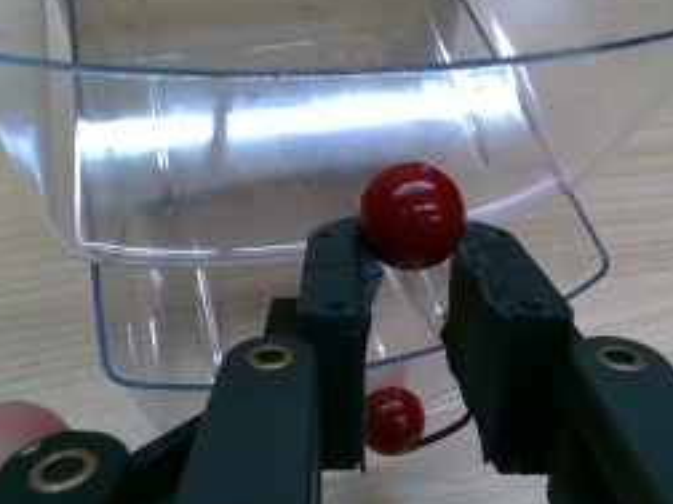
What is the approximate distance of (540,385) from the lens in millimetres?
79

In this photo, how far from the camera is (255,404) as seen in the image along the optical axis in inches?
2.56

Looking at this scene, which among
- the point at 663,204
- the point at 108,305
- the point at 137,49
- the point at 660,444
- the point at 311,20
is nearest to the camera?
the point at 660,444

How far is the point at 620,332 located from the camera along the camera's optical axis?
0.205m

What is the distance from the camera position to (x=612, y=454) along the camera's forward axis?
6.0cm

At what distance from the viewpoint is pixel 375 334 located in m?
0.197

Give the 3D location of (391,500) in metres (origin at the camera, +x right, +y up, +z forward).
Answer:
(0.015, -0.070, 0.162)

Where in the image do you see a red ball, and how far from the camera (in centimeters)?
[409,214], 10.0 centimeters

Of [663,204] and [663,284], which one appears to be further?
[663,204]

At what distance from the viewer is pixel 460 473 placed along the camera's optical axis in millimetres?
168

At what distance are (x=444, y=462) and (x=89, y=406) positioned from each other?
0.354 ft

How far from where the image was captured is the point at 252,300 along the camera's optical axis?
0.674ft

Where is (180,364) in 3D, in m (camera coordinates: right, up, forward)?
(-0.050, -0.036, 0.187)

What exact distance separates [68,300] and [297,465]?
17.0 cm

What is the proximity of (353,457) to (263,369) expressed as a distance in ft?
0.071

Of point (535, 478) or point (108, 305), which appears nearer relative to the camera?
point (535, 478)

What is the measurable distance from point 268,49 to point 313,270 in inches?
10.53

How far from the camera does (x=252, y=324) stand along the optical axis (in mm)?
199
